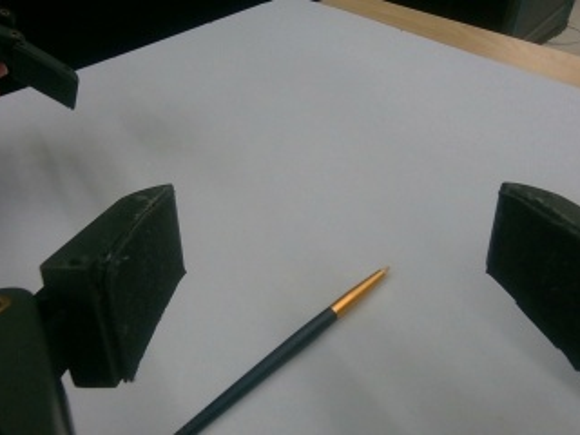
Question: How far is point (454, 53) from where the picture was taken?
Answer: About 370 millimetres

Question: Range to the brush seen at (287, 348)?
Answer: About 182 millimetres

Question: Any idea how far point (292, 96) is from the brush seen at (287, 348)?
Answer: About 237 millimetres

Question: i need the depth for point (318, 245)
Answer: About 228 millimetres

Question: How much distance separates the camera from point (412, 109)?
Answer: About 314 millimetres

Question: Depth to point (31, 198), please.
Answer: About 293 millimetres

Question: Estimate the distance from the camera to point (292, 96).
Answer: About 349 millimetres

